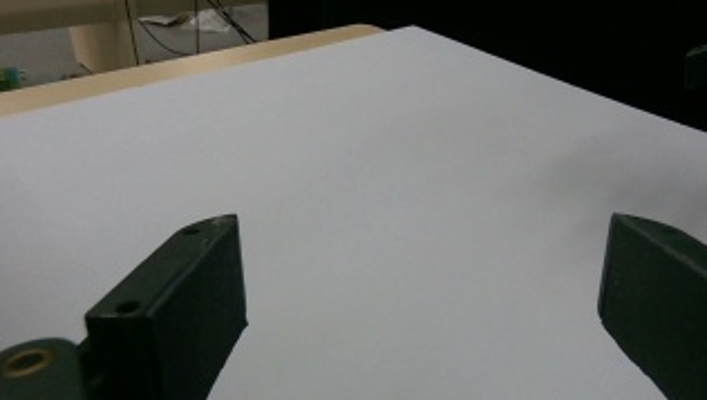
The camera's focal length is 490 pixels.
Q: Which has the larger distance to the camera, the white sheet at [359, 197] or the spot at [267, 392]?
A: The white sheet at [359, 197].
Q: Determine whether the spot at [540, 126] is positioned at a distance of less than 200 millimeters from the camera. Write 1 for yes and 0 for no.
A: 0
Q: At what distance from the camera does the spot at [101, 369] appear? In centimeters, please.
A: 6.9 centimeters.
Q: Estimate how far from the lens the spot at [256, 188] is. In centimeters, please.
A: 34.4 centimeters.
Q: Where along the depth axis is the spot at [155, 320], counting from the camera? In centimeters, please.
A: 6.7 centimeters.
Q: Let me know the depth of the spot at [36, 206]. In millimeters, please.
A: 311 millimeters.
